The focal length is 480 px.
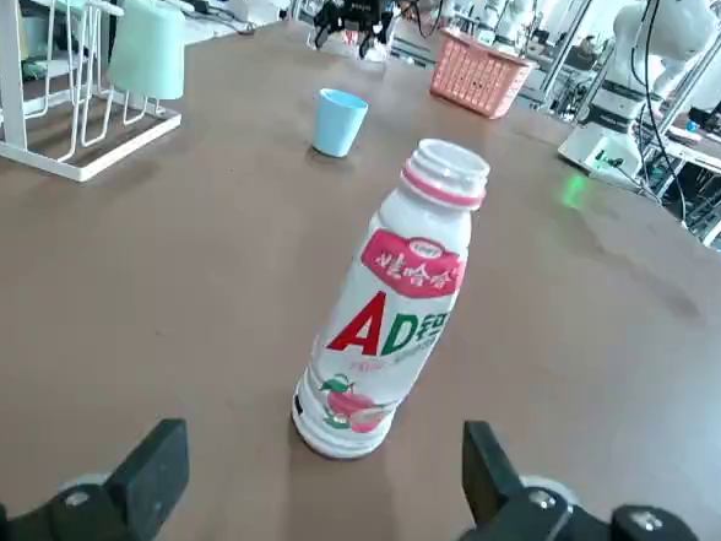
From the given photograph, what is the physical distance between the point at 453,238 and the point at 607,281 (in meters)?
0.541

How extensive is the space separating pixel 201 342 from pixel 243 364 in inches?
1.38

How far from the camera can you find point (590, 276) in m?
0.668

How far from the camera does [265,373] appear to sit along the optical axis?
33.8cm

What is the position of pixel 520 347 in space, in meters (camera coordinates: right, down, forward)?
(0.157, 0.076, 0.468)

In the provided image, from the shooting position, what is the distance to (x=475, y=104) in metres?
1.431

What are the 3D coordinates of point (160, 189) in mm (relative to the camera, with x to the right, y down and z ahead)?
(-212, -86, 499)

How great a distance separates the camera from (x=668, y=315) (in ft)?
2.100

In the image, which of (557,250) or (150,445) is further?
(557,250)

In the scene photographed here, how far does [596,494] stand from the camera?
34.2cm

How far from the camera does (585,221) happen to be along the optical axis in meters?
0.870

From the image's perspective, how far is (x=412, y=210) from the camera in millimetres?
220

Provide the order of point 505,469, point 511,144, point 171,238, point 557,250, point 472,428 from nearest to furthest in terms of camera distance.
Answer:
point 505,469 < point 472,428 < point 171,238 < point 557,250 < point 511,144

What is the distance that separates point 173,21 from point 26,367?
361 mm

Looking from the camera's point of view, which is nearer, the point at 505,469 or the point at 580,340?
the point at 505,469

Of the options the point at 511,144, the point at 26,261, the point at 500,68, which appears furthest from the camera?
the point at 500,68

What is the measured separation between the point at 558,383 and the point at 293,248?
0.934 feet

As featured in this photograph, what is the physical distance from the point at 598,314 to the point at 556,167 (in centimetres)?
67.2

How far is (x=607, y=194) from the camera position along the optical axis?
109.4 centimetres

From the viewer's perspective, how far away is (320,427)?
292mm

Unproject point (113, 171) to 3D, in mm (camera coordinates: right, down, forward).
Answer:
(-263, -106, 500)

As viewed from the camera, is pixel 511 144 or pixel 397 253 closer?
pixel 397 253

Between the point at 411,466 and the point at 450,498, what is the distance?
0.101ft
